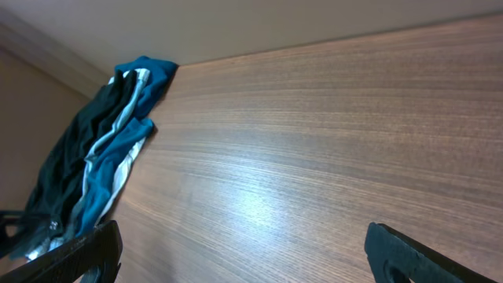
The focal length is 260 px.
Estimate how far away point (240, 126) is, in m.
0.471
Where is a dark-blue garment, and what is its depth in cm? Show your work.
Position in the image: (137, 130)
Endpoints: (79, 219), (139, 120)
Apparent span = sqrt((139 - 79)^2 + (219 - 120)^2) = 116 px
Physical span ≈ 26.5 cm
Distance = focal length * physical span / apparent span = 260 * 26.5 / 116 = 59.4 cm
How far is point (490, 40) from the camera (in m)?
0.302
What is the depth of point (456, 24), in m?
0.332
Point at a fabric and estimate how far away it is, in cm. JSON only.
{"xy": [56, 192], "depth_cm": 64.3}
